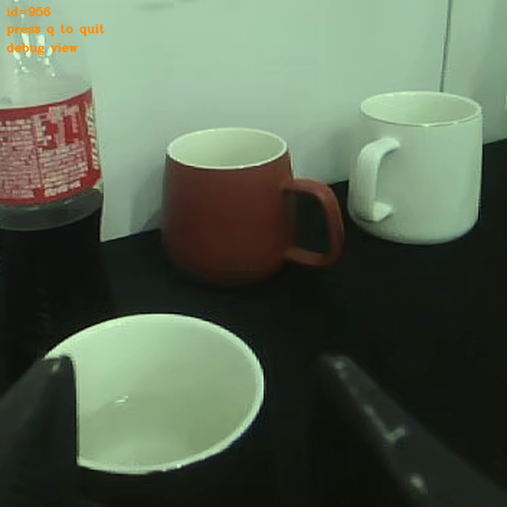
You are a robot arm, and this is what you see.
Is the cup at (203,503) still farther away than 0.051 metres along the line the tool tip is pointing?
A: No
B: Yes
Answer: B
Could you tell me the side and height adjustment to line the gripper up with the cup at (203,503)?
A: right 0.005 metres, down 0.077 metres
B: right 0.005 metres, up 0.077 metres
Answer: A
